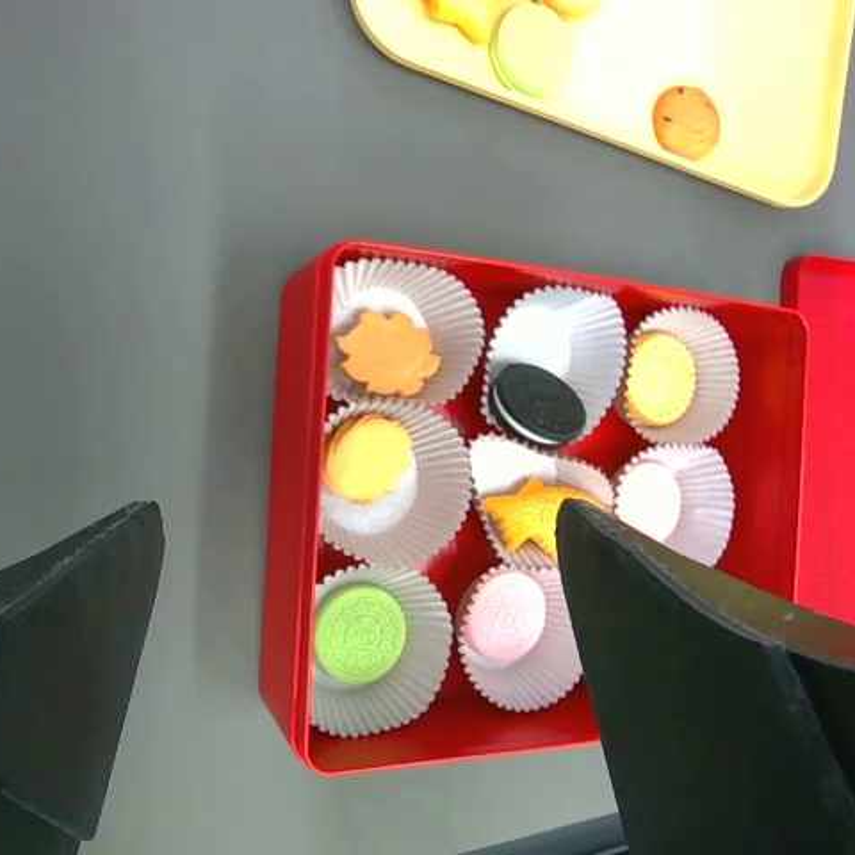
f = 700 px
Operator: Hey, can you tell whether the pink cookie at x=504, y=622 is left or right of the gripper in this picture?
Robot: right
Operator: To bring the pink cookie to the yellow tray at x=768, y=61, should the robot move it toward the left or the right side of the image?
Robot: right
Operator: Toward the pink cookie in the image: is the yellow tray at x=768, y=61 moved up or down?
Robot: down
